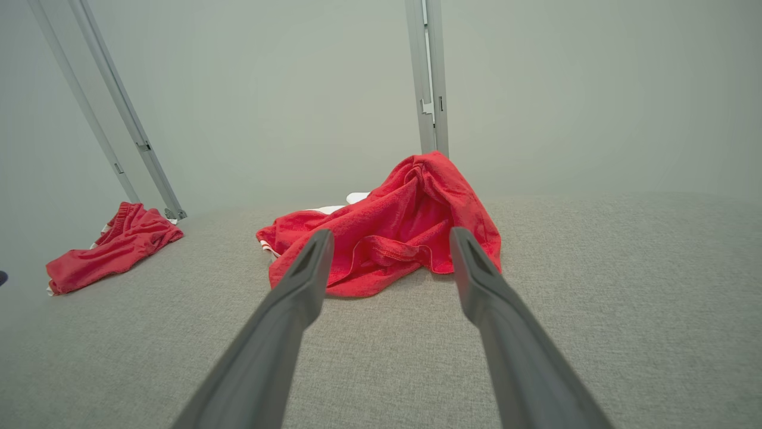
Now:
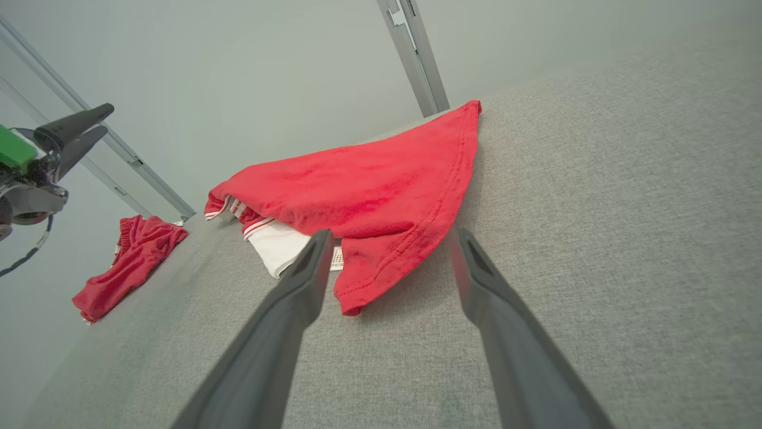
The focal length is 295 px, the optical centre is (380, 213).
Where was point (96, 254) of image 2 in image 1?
[69, 221]
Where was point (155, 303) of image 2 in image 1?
[137, 297]
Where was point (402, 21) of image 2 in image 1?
[430, 111]
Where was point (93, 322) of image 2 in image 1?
[58, 294]
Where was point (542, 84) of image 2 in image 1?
[533, 206]
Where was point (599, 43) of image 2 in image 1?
[585, 178]
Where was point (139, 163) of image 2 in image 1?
[147, 148]
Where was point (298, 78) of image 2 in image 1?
[327, 126]
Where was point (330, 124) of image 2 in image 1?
[341, 173]
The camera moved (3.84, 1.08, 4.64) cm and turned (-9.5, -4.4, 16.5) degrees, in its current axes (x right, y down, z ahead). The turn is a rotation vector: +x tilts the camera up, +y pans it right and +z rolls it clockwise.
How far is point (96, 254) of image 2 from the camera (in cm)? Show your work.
Same point in image 1: (69, 221)
Lens distortion: too large to triangulate
Depth ~ 85.0 cm
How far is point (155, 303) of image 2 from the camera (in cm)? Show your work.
Same point in image 1: (137, 297)
Lens distortion: too large to triangulate
Depth ~ 38.0 cm
